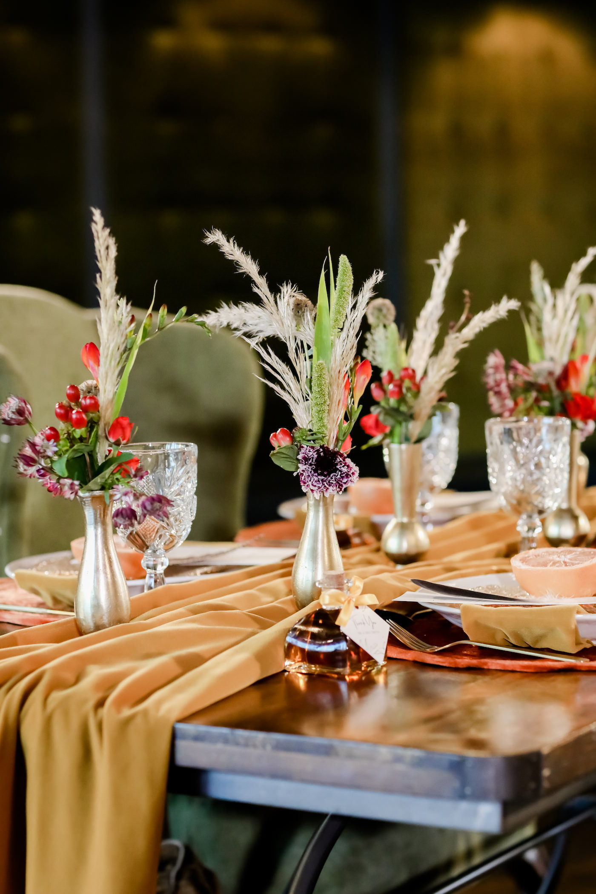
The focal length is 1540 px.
The object referred to as the crystal goblet near [173, 486] is roughly 0.17 metres long.
Physically, the silver metallic vase near [99, 571] is about 0.14 metres in length.
Physically, the silver fork is about 0.19 metres in length.
Taking its longest dimension, the gold ribbon bow measures about 0.05 metres.
